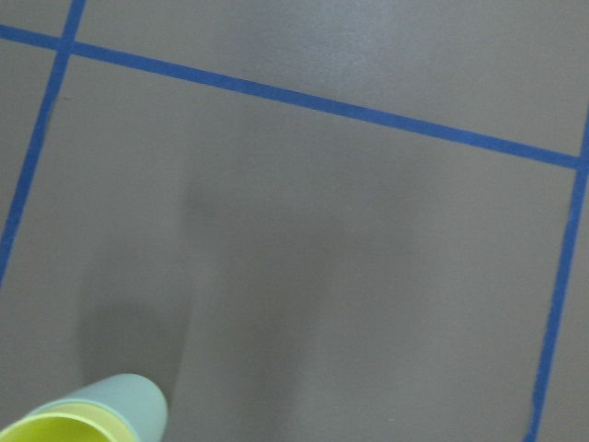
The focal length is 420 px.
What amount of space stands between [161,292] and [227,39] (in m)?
0.20

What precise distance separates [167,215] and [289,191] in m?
0.09

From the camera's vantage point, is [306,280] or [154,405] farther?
[306,280]

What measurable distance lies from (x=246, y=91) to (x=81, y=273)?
18.0cm

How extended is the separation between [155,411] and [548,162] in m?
0.33

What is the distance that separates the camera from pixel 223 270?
0.31 m

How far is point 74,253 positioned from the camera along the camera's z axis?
307 millimetres

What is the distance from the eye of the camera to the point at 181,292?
1.014 ft

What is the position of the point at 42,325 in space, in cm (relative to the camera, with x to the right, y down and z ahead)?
(-18.0, 7.6, 30.3)

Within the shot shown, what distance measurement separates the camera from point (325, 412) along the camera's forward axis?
30.9 cm

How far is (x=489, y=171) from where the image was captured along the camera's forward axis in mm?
325

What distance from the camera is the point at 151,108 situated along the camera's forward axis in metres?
0.32

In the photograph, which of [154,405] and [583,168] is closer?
[154,405]

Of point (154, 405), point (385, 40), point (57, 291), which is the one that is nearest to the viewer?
point (154, 405)

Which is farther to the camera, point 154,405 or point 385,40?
point 385,40

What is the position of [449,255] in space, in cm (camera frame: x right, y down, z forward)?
(11.7, 2.7, 32.0)

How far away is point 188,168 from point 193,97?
0.176 ft

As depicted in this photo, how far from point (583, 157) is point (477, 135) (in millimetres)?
86

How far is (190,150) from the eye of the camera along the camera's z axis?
0.32m

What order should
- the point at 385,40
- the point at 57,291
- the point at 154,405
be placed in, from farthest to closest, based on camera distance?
the point at 385,40, the point at 57,291, the point at 154,405

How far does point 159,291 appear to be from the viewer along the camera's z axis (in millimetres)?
308

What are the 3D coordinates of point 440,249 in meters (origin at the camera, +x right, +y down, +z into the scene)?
(0.110, 0.022, 0.320)

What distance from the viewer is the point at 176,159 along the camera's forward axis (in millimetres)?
315
